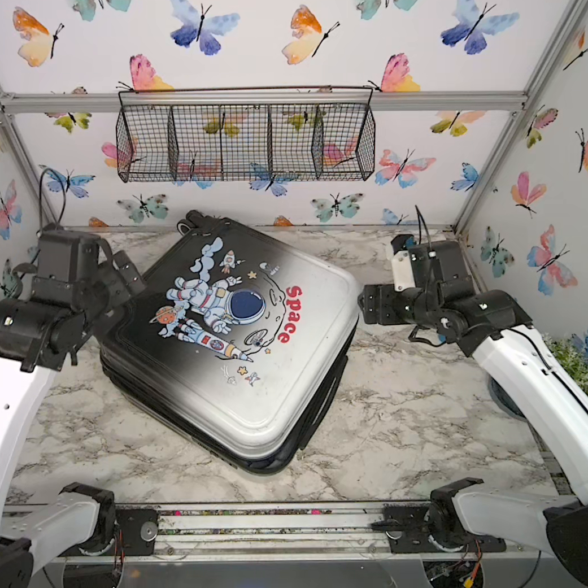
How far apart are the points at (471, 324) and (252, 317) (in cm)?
36.6
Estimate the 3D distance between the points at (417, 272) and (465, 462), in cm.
47.7
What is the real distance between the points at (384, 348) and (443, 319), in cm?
48.3
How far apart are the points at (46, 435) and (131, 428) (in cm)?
17.2
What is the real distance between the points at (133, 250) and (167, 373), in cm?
56.1
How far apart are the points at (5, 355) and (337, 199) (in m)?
0.980
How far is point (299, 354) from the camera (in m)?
0.734
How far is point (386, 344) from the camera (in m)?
0.994
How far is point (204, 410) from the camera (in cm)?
68.6
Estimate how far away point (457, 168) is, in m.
1.117
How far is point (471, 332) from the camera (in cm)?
51.8
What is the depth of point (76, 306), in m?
0.498
